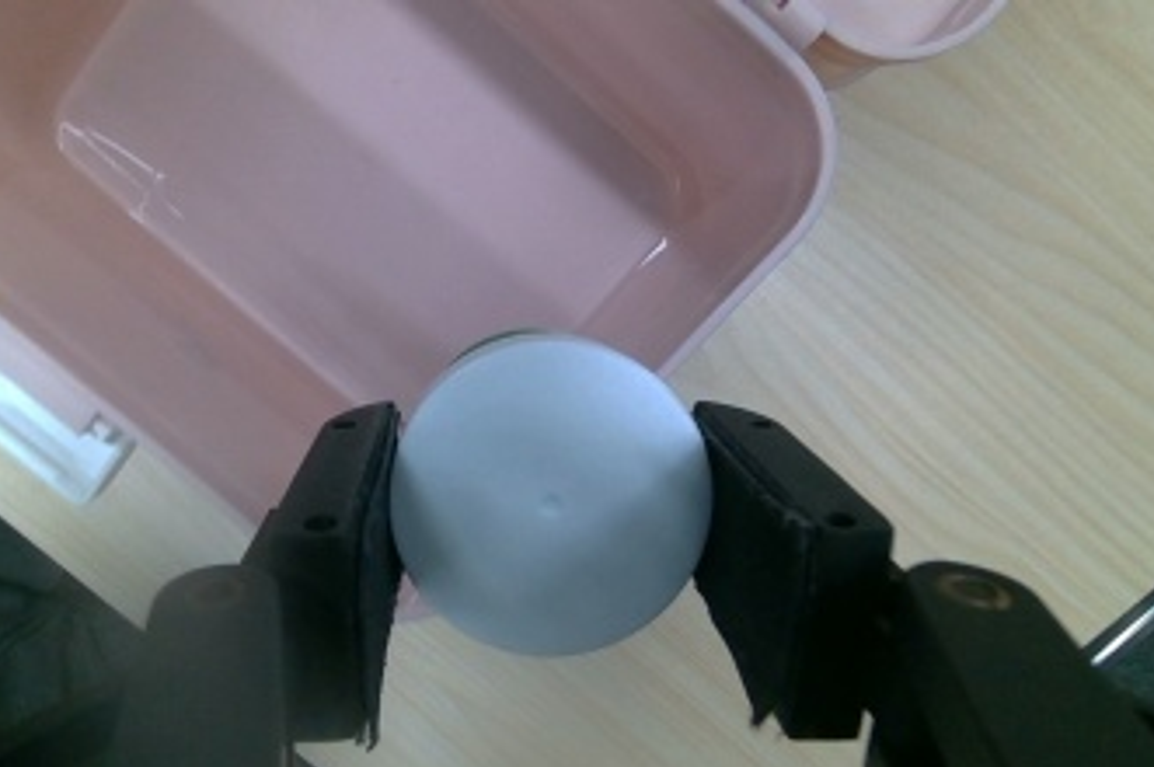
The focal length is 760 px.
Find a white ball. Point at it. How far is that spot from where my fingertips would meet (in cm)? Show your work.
Where the fingertips would meet: at (535, 476), depth: about 11.2 cm
White ball: at (552, 496), depth: about 9.2 cm
Forward = object depth - fingertip depth = 9.2 - 11.2 = -2.0 cm
Right of the fingertips: about 0.0 cm
Down from the fingertips: about 0.1 cm
Distance = sqrt(forward^2 + right^2 + down^2) = sqrt((-2.0)^2 + 0.0^2 + 0.1^2) = 2.0 cm
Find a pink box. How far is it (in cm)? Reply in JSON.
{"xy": [245, 200], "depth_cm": 28.6}
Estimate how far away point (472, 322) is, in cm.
29.3
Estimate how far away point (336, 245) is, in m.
0.288
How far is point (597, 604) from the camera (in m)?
0.094
